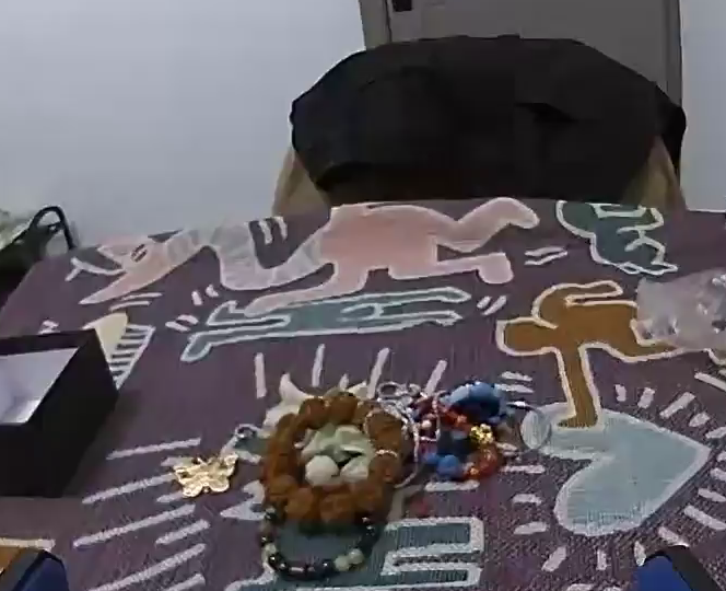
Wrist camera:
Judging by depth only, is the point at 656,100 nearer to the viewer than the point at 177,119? yes
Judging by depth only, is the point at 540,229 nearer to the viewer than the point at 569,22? yes
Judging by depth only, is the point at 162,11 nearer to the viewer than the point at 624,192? no
